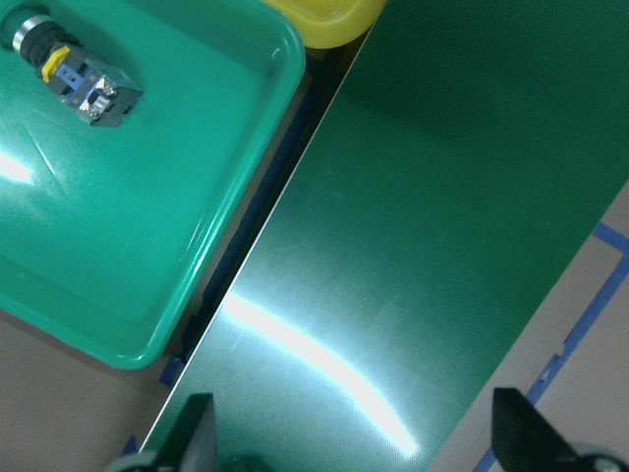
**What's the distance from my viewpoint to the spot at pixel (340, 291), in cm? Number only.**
24.7

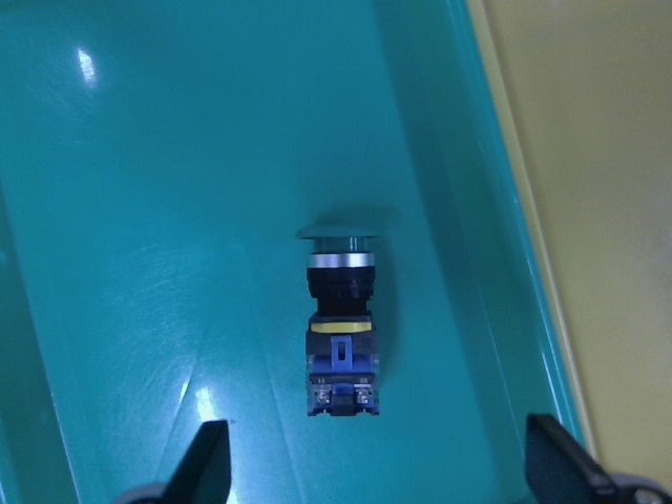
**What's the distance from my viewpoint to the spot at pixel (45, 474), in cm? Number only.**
22.4

